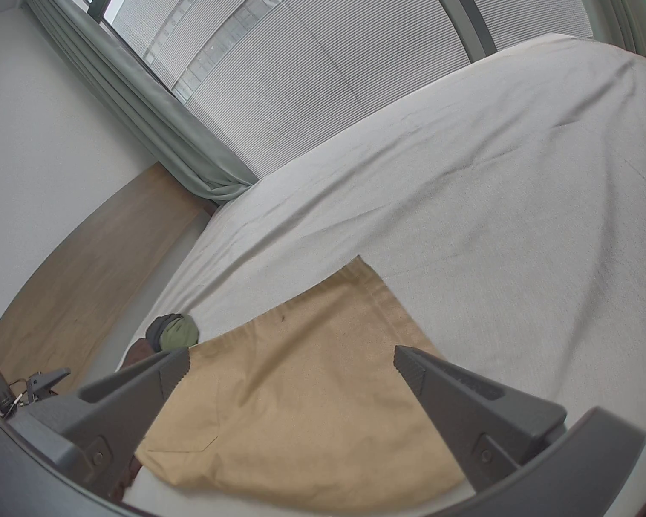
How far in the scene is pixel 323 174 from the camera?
24.19 inches

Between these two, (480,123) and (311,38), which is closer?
(480,123)

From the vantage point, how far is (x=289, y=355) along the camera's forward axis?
259 mm

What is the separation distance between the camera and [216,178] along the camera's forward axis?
1.087 meters

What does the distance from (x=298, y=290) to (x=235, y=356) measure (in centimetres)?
13.9

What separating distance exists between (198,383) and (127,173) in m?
1.185

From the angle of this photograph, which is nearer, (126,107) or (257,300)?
(257,300)

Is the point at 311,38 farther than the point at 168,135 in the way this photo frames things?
No

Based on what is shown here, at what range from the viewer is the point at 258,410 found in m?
0.225

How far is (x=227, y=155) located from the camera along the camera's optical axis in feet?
3.439

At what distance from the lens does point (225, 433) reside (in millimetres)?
207

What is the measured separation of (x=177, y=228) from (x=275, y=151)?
676mm

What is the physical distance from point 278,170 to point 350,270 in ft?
2.935

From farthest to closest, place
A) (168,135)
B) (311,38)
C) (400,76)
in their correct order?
(168,135)
(400,76)
(311,38)

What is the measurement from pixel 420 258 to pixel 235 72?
3.783 ft

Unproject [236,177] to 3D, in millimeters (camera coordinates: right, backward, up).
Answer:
(-480, -1122, 452)

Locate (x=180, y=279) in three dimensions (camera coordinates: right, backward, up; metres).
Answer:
(-0.549, -0.754, -0.091)

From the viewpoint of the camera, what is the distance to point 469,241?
0.752 ft

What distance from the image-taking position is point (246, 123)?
3.208 ft

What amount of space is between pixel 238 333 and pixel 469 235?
0.334 m

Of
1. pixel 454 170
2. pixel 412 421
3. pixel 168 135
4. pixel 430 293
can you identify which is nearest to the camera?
pixel 412 421

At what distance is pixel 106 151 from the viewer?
738 mm

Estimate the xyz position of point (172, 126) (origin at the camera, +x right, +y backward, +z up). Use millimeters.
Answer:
(-764, -853, 676)
